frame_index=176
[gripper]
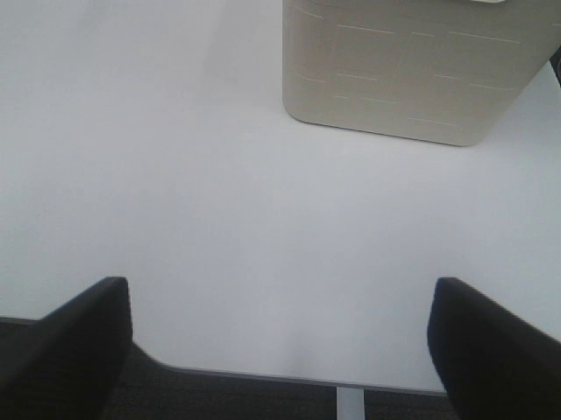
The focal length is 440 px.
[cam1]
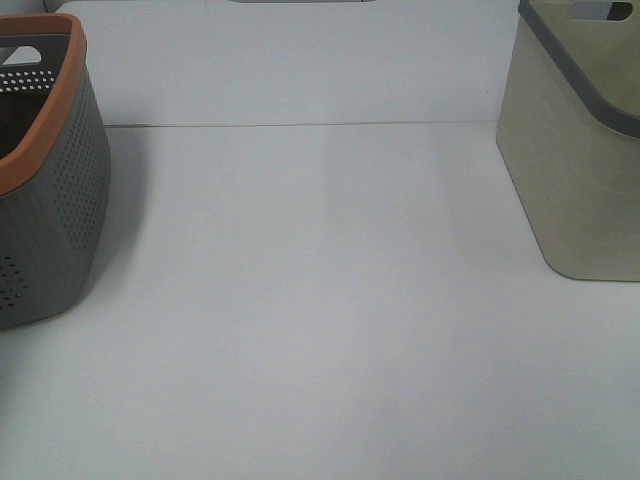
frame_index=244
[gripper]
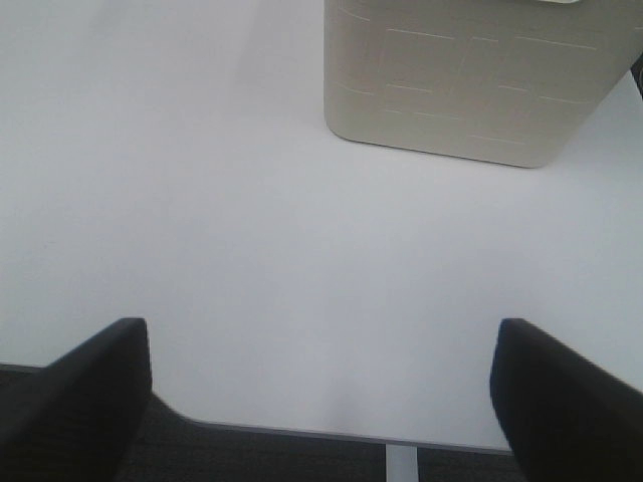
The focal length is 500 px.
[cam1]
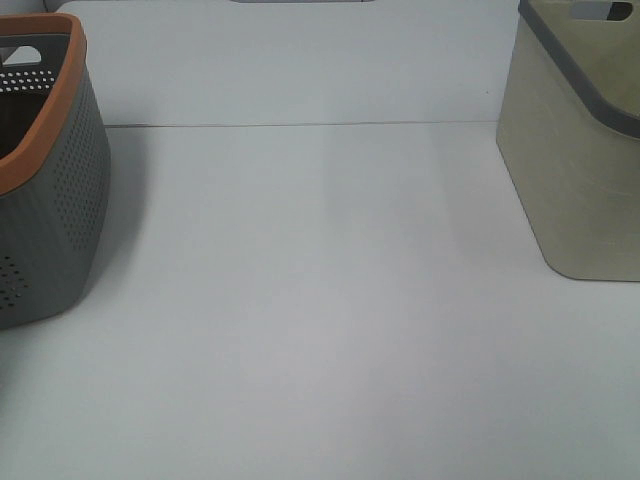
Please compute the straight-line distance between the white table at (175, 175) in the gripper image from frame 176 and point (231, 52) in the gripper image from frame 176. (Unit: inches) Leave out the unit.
7.2
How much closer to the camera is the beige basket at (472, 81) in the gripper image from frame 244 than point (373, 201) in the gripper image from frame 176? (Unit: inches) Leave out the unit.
2.4
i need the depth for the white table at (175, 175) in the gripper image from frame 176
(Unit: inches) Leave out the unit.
16.8
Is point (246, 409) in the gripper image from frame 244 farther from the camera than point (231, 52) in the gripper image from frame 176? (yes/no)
No
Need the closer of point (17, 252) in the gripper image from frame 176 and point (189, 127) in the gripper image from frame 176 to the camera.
point (17, 252) in the gripper image from frame 176
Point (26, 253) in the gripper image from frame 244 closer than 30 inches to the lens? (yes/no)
Yes
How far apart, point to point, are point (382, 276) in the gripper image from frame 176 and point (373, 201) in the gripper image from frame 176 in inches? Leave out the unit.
3.1
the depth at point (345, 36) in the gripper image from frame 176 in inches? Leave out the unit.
13.4
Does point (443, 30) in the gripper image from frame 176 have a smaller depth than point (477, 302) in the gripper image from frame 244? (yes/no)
Yes
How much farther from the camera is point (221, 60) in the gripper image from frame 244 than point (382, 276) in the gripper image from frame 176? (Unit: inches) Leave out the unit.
5.2
